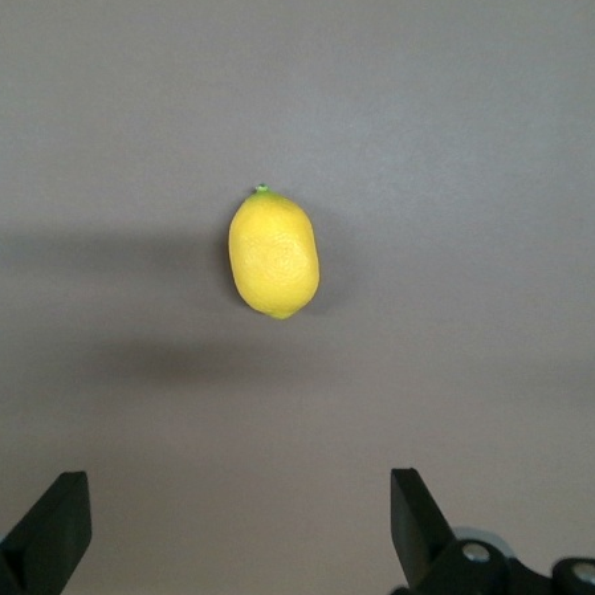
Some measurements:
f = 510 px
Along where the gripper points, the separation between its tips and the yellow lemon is 180 mm.
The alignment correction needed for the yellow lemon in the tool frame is 11 mm to the right and 62 mm up.
